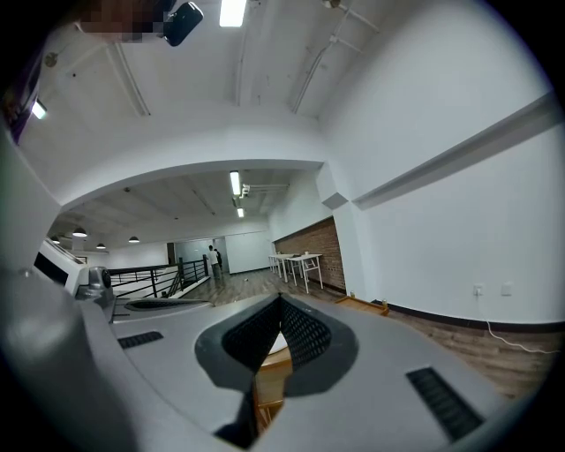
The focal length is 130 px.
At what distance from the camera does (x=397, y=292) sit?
1.16 meters

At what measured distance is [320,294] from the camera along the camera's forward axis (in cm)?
234.9

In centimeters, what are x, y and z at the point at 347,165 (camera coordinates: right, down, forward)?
(87.4, -84.3, 154.2)

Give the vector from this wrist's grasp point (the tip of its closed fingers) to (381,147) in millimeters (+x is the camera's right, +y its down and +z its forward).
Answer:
(1031, -884, 928)

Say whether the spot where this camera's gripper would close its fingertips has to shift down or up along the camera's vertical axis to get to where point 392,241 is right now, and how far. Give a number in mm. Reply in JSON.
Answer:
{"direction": "down", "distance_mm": 77}

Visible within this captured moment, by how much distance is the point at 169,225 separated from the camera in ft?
17.21

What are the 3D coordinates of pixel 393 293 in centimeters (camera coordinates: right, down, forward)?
(134.0, 75.6, 121.9)

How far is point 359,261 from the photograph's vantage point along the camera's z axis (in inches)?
60.53

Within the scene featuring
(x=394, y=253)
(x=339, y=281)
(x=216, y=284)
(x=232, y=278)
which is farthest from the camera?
(x=232, y=278)

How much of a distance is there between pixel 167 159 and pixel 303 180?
8.251 feet

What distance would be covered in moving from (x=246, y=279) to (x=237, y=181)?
11.887ft

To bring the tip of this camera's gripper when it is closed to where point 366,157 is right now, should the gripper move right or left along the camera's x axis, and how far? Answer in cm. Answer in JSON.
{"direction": "right", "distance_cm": 97.4}

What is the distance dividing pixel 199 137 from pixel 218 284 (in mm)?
4637

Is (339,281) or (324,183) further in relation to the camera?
(339,281)

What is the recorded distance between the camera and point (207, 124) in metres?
1.39

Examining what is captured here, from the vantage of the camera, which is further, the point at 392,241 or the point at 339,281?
the point at 339,281

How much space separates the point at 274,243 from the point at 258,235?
0.87 meters

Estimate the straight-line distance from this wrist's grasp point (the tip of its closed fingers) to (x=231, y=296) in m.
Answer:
3.58

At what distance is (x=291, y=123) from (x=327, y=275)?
2.84m

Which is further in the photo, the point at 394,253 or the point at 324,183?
the point at 324,183

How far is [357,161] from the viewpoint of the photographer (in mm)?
1380

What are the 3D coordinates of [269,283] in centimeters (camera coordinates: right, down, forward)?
(-32.2, 160.9, 381.9)

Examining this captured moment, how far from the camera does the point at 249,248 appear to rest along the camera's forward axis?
244.27 inches

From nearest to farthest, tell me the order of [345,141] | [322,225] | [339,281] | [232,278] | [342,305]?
[342,305] → [345,141] → [339,281] → [322,225] → [232,278]

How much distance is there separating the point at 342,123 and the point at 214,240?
636.5 centimetres

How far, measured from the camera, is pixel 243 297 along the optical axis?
2.86 m

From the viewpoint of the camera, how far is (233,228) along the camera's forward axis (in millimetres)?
6130
